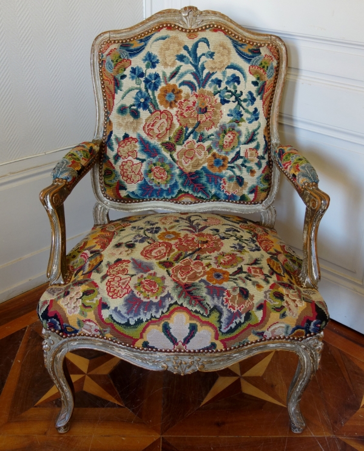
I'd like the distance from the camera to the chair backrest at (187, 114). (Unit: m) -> 1.877
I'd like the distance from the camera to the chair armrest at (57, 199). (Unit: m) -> 1.638
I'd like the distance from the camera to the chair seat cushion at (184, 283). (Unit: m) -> 1.606
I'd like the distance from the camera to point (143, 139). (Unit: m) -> 1.882
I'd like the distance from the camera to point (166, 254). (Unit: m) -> 1.690
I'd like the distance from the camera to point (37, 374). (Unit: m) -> 1.955
